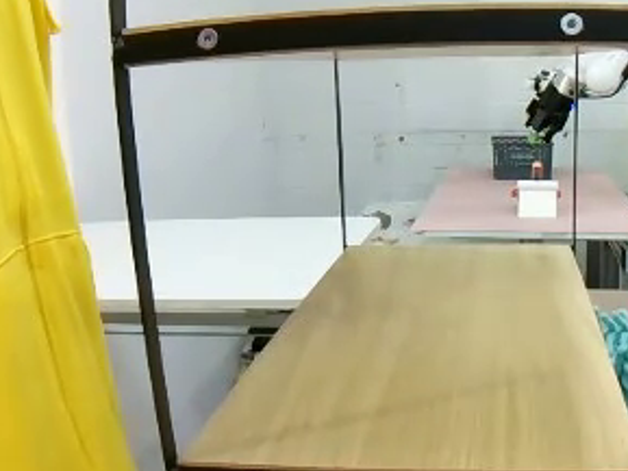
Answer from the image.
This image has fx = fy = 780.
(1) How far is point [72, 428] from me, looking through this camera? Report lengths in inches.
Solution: 22.5 in
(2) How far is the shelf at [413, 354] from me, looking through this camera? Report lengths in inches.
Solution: 16.8 in
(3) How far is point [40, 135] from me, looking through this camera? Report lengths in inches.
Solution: 23.5 in
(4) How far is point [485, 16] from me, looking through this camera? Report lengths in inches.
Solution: 10.2 in
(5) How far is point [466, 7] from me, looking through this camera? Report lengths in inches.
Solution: 10.3 in
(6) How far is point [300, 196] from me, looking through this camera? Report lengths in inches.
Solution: 142.4 in
